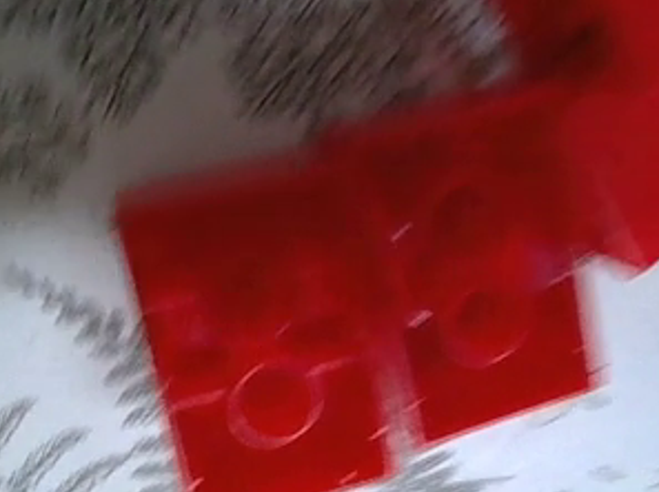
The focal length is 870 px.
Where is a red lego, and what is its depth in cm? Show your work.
Pixel: (254, 273)
Opposite edges: (153, 364), (376, 307)
Span in pixels = sqrt((376 - 153)**2 + (364 - 307)**2) = 230 px
Physical span ~ 3.2 cm
Depth = focal length * physical span / span in pixels = 870 * 3.2 / 230 = 12.1 cm
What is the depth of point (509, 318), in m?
0.129
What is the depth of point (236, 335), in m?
0.119
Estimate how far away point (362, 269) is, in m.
0.121
